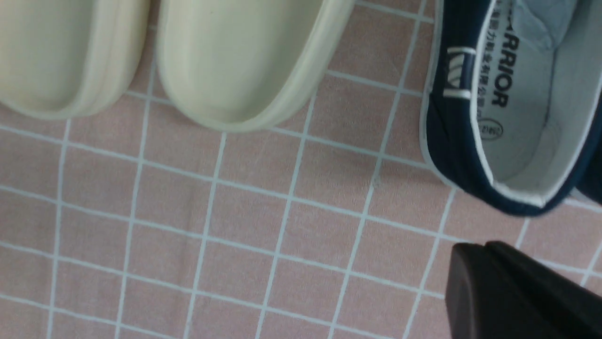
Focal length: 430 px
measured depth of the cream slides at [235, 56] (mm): 244
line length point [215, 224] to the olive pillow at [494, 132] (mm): Can't see any olive pillow.
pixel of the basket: Not visible.
